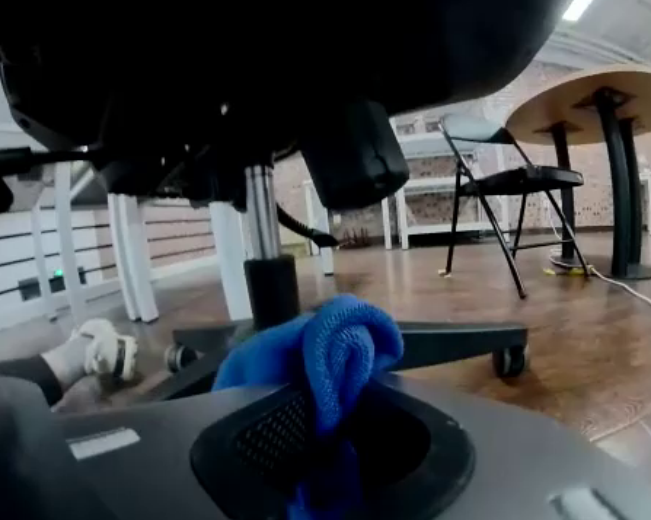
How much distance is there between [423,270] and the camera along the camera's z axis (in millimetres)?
1071

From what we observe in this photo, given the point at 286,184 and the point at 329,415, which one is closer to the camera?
the point at 329,415

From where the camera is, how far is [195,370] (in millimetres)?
177

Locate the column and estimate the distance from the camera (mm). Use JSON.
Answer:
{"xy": [271, 283], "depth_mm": 196}

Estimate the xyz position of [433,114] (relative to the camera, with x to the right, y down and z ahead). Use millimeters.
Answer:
(1095, -1510, 1874)

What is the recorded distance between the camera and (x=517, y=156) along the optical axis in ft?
6.062

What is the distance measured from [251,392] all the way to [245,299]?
1.674 feet

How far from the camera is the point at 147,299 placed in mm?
717

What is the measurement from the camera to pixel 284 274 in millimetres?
200

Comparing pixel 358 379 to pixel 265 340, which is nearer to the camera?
pixel 358 379

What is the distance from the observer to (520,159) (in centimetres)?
184.0

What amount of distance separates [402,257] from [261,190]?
1.474m

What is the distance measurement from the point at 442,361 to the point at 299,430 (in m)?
0.215

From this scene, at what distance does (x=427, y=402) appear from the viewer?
65 millimetres

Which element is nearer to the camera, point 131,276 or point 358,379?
point 358,379

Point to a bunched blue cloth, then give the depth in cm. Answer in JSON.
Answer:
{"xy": [329, 348], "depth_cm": 8.1}

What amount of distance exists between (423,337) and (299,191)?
2.788 m

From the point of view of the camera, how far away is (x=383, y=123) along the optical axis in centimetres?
13.2

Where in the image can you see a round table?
(605, 99)

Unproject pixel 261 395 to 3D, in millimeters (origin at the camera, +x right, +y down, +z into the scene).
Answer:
(-24, 50, 73)

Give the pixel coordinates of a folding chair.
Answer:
(509, 185)
